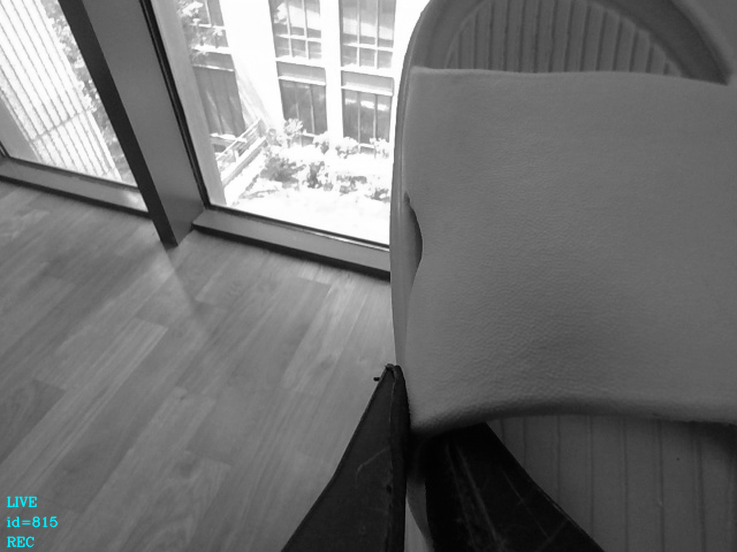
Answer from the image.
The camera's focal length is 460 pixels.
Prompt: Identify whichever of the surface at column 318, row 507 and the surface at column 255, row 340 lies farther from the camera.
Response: the surface at column 255, row 340

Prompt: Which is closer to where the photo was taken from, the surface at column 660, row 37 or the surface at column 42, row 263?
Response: the surface at column 660, row 37

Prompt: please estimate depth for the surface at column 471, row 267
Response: about 8.1 centimeters

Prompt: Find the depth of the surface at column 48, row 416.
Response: about 85.9 centimeters

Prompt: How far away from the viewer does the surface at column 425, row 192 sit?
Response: about 9.8 centimeters

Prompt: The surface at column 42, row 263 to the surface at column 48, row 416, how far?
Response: about 47.1 centimeters

